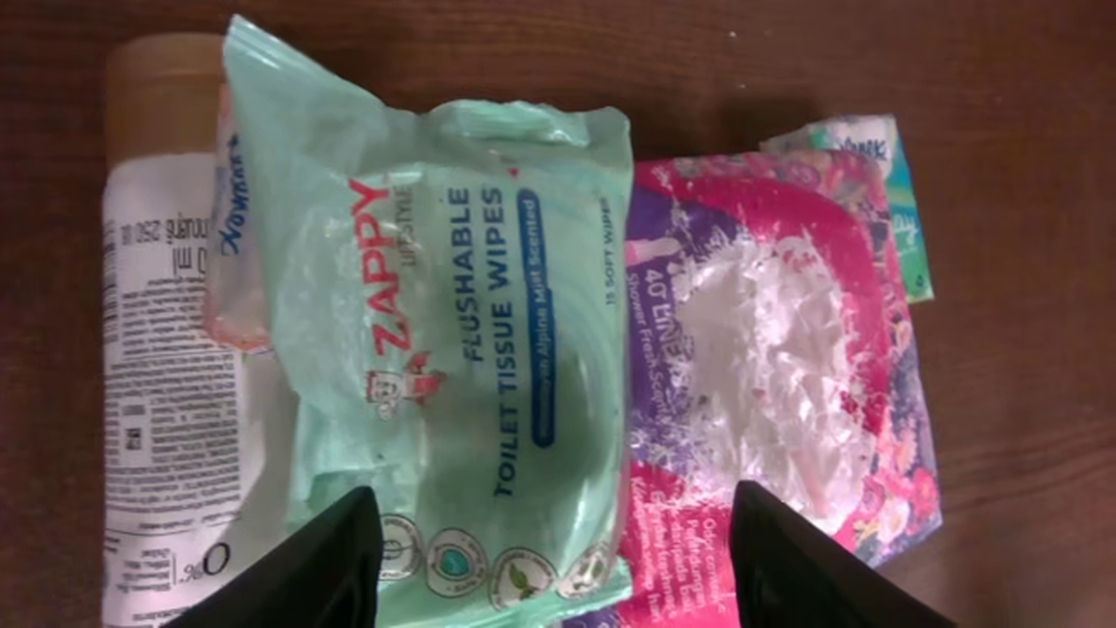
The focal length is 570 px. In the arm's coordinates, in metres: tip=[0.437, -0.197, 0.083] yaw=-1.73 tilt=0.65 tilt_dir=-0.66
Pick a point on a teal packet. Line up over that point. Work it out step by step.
Teal packet: at (440, 217)
Going straight down, the gripper lands at: (532, 500)
Error right in the picture ≈ -0.020 m
Error up in the picture ≈ 0.049 m
Picture right, in the arm's axes = (cos(yaw), sin(yaw)) = (cos(-1.73), sin(-1.73)) = (-0.159, -0.987)
Picture up, in the arm's axes = (-sin(yaw), cos(yaw)) = (0.987, -0.159)
Move = error right · picture right + error up · picture up = -0.020 · (-0.159, -0.987) + 0.049 · (0.987, -0.159) = (0.052, 0.012) m
Target = tip + move = (0.437, -0.197) + (0.052, 0.012) = (0.489, -0.185) m
Length of the move = √(0.052² + 0.012²) = 0.053 m
Lined up before moving (within 0.02 m)? 0.053 ≥ 0.02, so no
